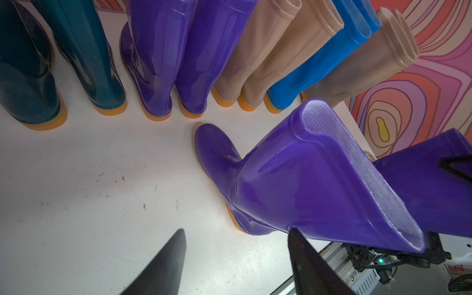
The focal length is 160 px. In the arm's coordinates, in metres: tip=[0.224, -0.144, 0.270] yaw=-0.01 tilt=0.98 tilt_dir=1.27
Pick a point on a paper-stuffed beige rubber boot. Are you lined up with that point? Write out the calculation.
Paper-stuffed beige rubber boot: pixel (272, 15)
Where the gripper would land, going straight down: (183, 232)
Offset right in the image ≈ 0.059 m
Offset up in the image ≈ 0.263 m
Image right, in the arm's axes = (cos(yaw), sin(yaw)) = (cos(-0.01), sin(-0.01)) = (1.000, -0.010)
Image up, in the arm's axes = (-sin(yaw), cos(yaw)) = (0.010, 1.000)
Move = offset right * image right + offset up * image up = 0.059 * (1.000, -0.010) + 0.263 * (0.010, 1.000) = (0.062, 0.262) m
Goal = tip + move = (0.224, -0.144) + (0.062, 0.262) = (0.286, 0.118) m
Distance to move = sqrt(0.062^2 + 0.262^2) = 0.269 m
Lined up (within 0.02 m)? 0.269 >= 0.02, so no
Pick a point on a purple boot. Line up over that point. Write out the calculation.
Purple boot: pixel (153, 45)
Where the gripper would land, going straight down: (183, 232)
Offset right in the image ≈ -0.083 m
Offset up in the image ≈ 0.183 m
Image right, in the arm's axes = (cos(yaw), sin(yaw)) = (cos(-0.01), sin(-0.01)) = (1.000, -0.010)
Image up, in the arm's axes = (-sin(yaw), cos(yaw)) = (0.010, 1.000)
Move = offset right * image right + offset up * image up = -0.083 * (1.000, -0.010) + 0.183 * (0.010, 1.000) = (-0.081, 0.184) m
Goal = tip + move = (0.224, -0.144) + (-0.081, 0.184) = (0.143, 0.040) m
Distance to move = sqrt((-0.081)^2 + 0.184^2) = 0.201 m
Already lined up (within 0.02 m)? 0.201 >= 0.02, so no
